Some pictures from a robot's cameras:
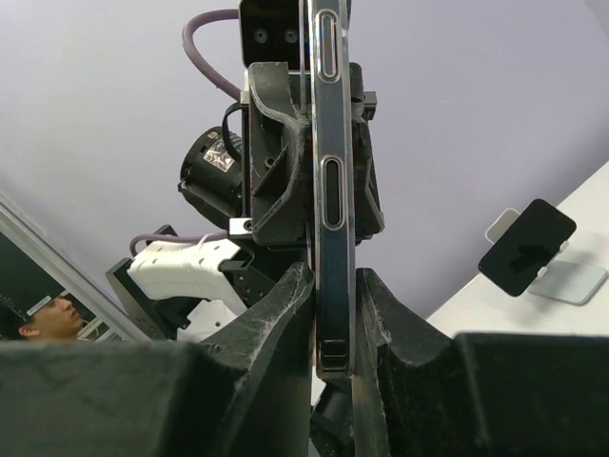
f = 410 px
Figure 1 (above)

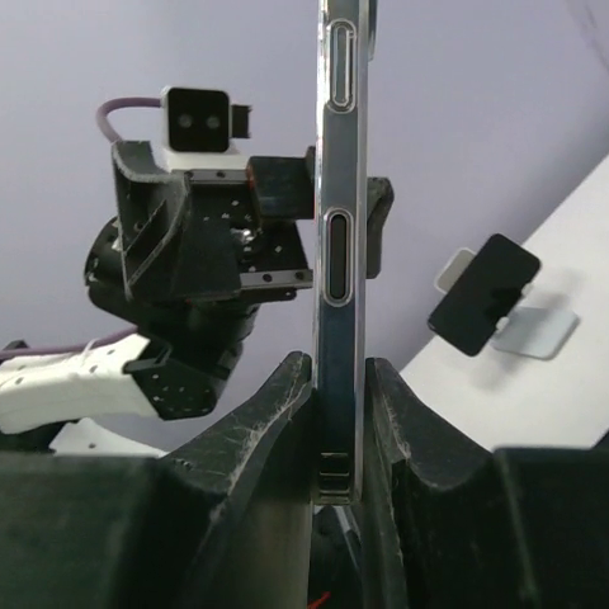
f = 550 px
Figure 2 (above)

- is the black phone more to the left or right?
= right
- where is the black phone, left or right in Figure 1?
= right
